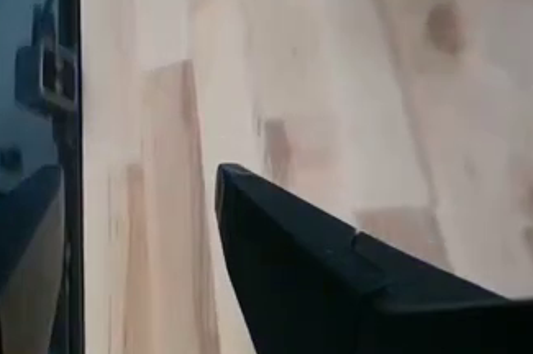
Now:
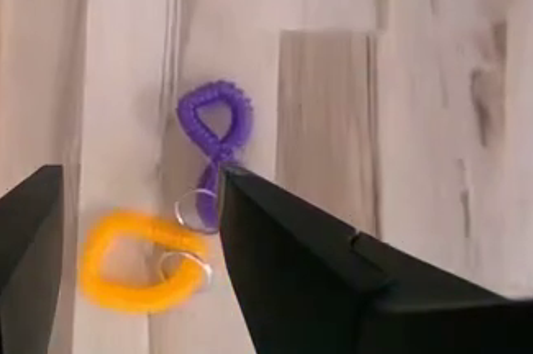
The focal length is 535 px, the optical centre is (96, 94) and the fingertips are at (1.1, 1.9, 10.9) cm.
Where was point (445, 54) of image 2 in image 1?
[495, 221]
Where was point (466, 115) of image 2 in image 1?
[532, 269]
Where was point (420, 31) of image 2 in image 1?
[469, 204]
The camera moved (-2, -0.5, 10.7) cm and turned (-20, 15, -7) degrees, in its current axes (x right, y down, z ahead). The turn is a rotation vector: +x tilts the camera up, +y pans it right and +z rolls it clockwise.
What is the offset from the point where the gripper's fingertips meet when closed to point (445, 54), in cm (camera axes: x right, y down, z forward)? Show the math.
Match in image 1: (495, 221)
Lens distortion: small
Corrected for the turn = (495, 221) rotated by (20, -15, 7) degrees = (296, 59)
Shift in x = 296 − 445 = -149 px
Pixels from centre = 296 − 96 = 200 px
Depth = (focal length × move right − pixels from centre × move ahead) / shift = (535 × (-2) − 200 × 10.7) / (-149) = (-1070 − 2140) / (-149) = -3210 / (-149) = 21.5 cm
Right of the camera ≈ 14.2 cm
Down from the camera ≈ -1.6 cm
From the fingertips = (right, down, depth) − fingertips = (14.2, -1.6, 21.5) − (1.1, 1.9, 10.9) = (13.1, -3.5, 10.6) cm
Between the fingers? no
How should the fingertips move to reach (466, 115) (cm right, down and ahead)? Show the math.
Match in image 1: (532, 269)
Lens distortion: small
Corrected for the turn = (532, 269) rotated by (20, -15, 7) degrees = (311, 99)
Shift in x = 311 − 466 = -155 px
Pixels from centre = 311 − 96 = 215 px
Depth = (focal length × move right − pixels from centre × move ahead) / shift = (535 × (-2) − 215 × 10.7) / (-155) = (-1070 − 2300.5) / (-155) = -3370.5 / (-155) = 21.7 cm
Right of the camera ≈ 15.2 cm
Down from the camera ≈ 0.9 cm
From the fingertips = (right, down, depth) − fingertips = (15.2, 0.9, 21.7) − (1.1, 1.9, 10.9) = (14.1, -1.0, 10.8) cm
Between the fingers? no
